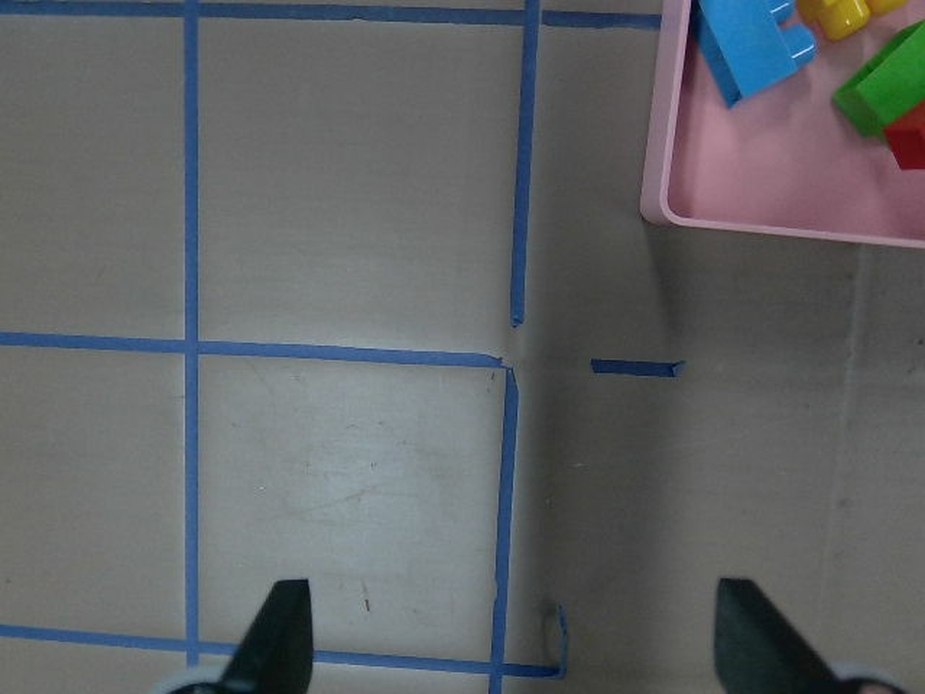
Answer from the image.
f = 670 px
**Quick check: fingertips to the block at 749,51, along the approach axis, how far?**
28.9 centimetres.

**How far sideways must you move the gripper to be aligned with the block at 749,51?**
16.4 centimetres to the right.

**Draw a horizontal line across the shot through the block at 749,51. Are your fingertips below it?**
Yes.

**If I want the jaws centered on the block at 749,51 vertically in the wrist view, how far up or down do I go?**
21.5 centimetres up.

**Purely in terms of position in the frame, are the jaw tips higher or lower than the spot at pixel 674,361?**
Lower.

